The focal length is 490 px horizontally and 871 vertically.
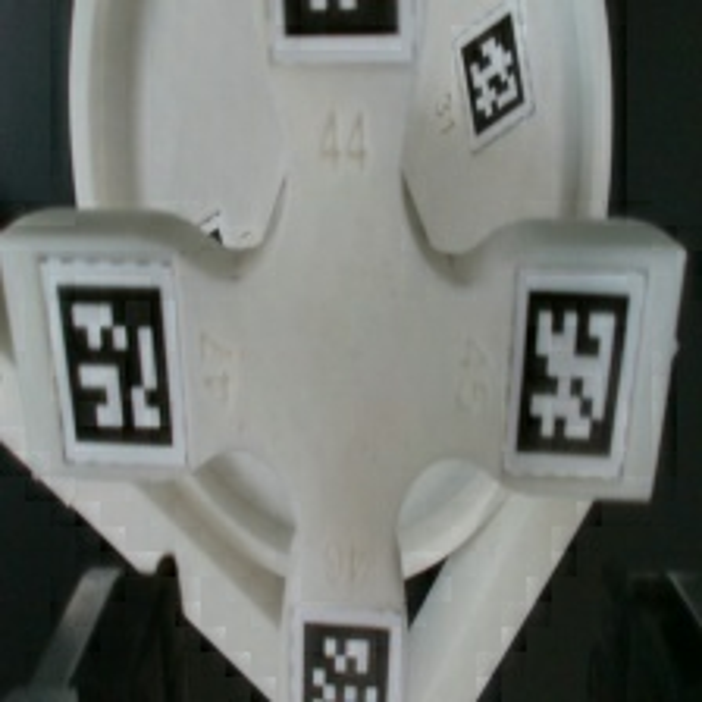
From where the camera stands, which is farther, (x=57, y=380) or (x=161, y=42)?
(x=161, y=42)

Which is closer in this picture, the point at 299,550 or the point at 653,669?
the point at 653,669

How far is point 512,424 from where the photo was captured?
104 millimetres

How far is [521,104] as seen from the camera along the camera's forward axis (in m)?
0.20

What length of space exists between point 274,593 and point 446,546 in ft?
0.26

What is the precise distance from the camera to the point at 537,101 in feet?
0.65

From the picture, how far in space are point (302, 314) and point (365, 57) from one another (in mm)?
30

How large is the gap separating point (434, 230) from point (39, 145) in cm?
16.1

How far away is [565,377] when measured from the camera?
4.00 inches

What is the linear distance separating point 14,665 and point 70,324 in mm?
213

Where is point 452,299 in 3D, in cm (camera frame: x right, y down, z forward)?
(2.0, -0.5, 10.0)

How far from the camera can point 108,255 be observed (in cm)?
9.4

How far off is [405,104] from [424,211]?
118mm

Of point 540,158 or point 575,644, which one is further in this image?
point 575,644

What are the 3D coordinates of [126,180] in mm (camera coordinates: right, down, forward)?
(-91, -37, 197)

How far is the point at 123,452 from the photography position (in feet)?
0.34

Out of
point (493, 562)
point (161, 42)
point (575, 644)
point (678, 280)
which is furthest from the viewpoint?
point (575, 644)

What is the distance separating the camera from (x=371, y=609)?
11.3 centimetres

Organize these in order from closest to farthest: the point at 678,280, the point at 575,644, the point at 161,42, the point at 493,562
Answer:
the point at 678,280
the point at 161,42
the point at 493,562
the point at 575,644

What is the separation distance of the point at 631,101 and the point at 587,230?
12.7 centimetres

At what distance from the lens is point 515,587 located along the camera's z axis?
21.6cm

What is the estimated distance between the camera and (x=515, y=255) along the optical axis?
0.323ft

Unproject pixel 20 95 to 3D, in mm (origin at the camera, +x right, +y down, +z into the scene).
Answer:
(-132, -55, 195)
